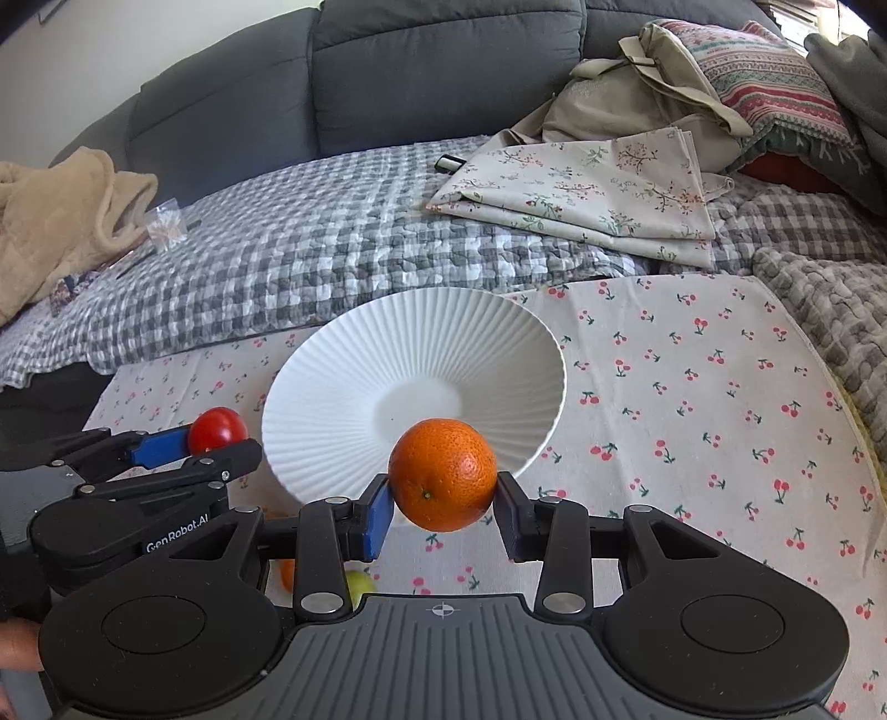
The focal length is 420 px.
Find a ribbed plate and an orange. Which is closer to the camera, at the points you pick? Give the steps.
Ribbed plate: at (343, 376), depth ≈ 32.7 cm
Orange: at (443, 473), depth ≈ 11.9 cm
Compare the depths: 11.9 < 32.7
Closer: orange
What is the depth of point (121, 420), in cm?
38.3
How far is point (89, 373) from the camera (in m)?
0.48
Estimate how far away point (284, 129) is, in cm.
75.0
